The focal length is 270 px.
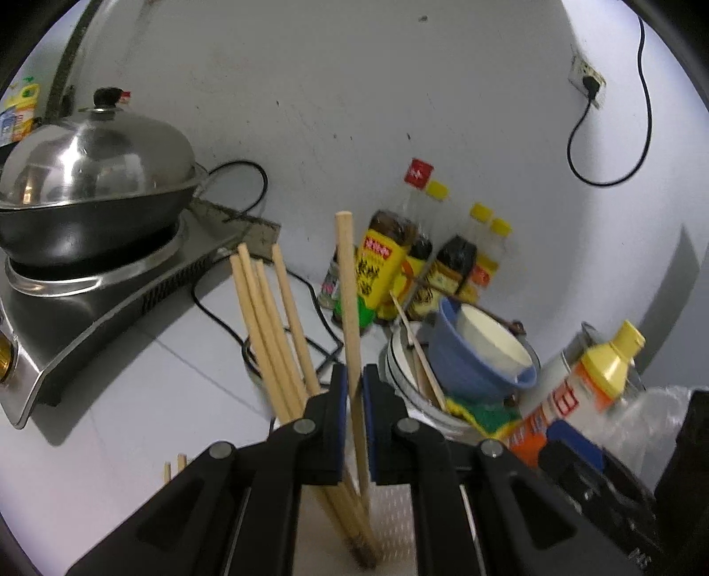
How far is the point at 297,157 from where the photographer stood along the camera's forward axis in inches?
16.19

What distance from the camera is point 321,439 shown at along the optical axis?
3.04 inches

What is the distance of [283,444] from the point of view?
0.071 metres

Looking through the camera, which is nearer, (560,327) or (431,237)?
(431,237)

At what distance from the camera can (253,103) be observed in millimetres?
364

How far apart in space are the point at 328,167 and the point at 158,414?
42.3 centimetres

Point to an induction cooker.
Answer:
(111, 293)

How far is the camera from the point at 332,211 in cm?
45.1

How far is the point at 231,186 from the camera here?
441 millimetres

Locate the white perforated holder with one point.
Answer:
(395, 523)

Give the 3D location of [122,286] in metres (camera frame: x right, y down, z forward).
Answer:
(-0.218, -0.014, 0.191)

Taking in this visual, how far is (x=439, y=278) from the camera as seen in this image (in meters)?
0.401

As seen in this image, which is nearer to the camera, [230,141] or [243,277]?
[243,277]

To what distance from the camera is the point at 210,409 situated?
0.224 metres

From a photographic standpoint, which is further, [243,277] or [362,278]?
[362,278]

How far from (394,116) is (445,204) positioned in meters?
0.172

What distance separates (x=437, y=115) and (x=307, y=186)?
0.253 meters

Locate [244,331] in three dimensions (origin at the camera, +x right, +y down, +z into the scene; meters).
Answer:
(-0.138, 0.038, 0.331)

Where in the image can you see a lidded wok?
(89, 177)

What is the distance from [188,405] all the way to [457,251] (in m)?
0.404
